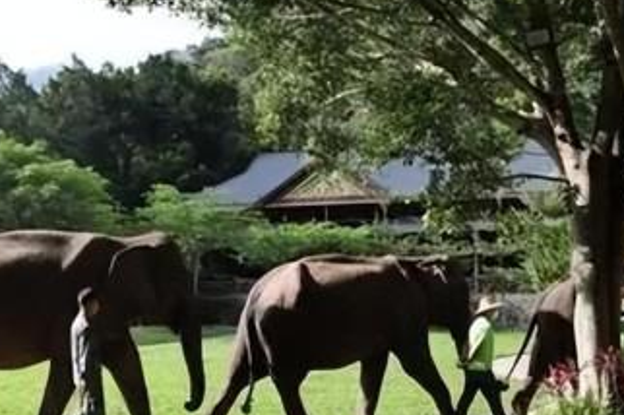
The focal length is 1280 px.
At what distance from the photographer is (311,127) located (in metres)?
15.0

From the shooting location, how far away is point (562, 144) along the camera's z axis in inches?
467

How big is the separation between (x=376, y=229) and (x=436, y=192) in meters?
24.2

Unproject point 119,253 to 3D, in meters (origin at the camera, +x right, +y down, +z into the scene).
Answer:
(-1.74, 0.41, 11.43)

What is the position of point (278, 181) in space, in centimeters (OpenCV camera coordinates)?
(-126, -97, 4722)

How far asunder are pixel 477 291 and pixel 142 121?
70.8ft

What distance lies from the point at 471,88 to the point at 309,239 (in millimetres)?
24962

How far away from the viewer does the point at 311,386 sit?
61.3 ft

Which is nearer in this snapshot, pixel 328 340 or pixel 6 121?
pixel 328 340

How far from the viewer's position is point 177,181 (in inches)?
1943

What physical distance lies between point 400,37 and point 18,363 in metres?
5.03

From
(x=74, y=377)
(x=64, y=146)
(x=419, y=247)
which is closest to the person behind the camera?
(x=74, y=377)

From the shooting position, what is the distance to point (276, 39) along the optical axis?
544 inches

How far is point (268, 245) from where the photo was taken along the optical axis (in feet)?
124

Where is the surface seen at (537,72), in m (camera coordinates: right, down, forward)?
(2.16, -1.29, 12.45)

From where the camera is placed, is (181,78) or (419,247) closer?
(419,247)

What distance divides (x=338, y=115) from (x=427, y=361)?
11.6 ft

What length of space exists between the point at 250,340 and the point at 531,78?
3825 millimetres

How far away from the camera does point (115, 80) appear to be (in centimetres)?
5272

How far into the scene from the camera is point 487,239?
36.1 meters

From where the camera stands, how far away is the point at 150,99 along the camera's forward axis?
2056 inches

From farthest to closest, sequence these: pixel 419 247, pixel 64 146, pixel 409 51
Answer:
pixel 64 146, pixel 419 247, pixel 409 51
